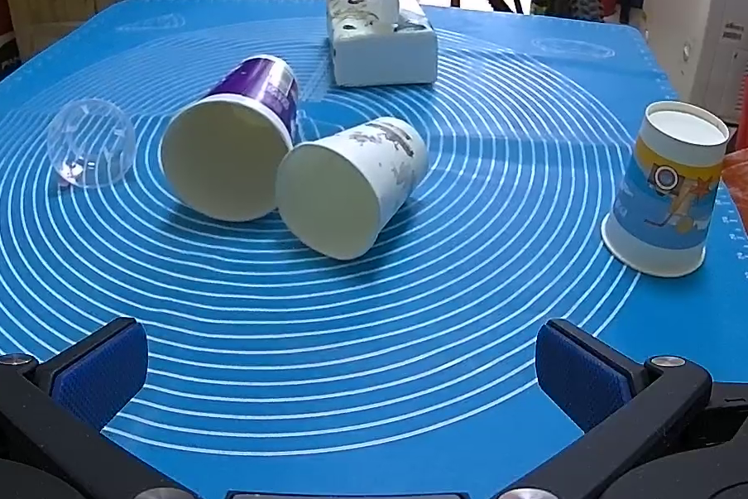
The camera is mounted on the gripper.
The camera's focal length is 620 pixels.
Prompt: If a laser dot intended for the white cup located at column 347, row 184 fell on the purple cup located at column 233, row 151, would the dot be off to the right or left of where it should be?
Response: left

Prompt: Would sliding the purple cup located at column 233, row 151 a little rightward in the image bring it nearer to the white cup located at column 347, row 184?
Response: yes

